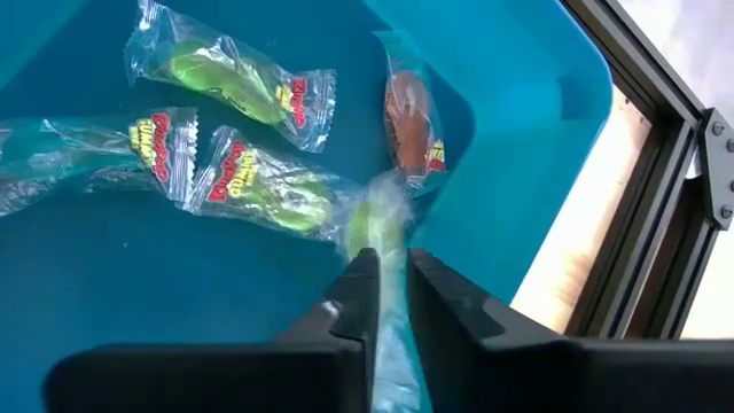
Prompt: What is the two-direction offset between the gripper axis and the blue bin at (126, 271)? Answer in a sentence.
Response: Aligning the claw with the blue bin at (126, 271) in the gripper's frame takes 10.2 centimeters to the left and 1.8 centimeters down.

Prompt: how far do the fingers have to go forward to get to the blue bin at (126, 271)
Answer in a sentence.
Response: The along-axis distance from the fingertips to the blue bin at (126, 271) works out to 2.8 centimeters.

